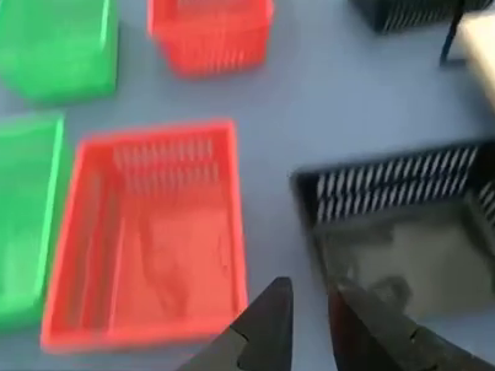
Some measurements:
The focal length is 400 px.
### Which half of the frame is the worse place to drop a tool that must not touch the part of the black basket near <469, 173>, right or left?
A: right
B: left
A

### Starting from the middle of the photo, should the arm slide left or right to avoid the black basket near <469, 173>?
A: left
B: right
A

